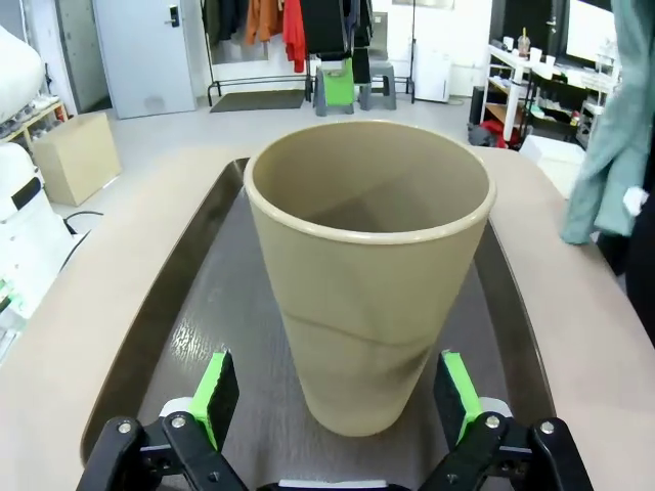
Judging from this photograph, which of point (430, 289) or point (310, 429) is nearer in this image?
point (430, 289)

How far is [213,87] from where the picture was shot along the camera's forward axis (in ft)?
11.957

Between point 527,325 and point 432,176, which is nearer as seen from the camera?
point 432,176

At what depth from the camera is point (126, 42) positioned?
2885 mm

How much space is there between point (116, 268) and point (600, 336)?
460mm

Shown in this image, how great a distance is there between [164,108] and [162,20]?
0.969 metres

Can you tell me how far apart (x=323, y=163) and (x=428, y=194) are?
0.160ft

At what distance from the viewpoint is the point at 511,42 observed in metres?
2.502

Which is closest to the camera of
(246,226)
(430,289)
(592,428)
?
(430,289)

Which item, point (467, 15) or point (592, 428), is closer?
point (592, 428)

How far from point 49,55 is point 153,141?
2.517 meters

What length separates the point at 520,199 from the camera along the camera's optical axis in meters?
0.415

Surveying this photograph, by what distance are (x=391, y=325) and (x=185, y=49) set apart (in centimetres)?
376.4

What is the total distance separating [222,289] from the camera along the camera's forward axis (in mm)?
306

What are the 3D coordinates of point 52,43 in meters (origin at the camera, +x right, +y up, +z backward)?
(-3.467, 2.616, -3.094)

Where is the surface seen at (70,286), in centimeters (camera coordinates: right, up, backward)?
(-27.1, -3.4, -31.6)

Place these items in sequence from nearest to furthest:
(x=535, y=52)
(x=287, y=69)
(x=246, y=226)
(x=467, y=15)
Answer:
(x=246, y=226) → (x=535, y=52) → (x=467, y=15) → (x=287, y=69)

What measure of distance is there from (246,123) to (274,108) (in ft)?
1.170

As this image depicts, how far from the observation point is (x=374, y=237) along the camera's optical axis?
0.095 m

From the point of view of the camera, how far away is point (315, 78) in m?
3.163

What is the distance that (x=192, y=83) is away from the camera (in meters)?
3.260

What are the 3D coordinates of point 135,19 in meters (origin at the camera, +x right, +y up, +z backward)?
(-1.910, 2.277, -2.730)

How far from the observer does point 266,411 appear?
0.726 ft
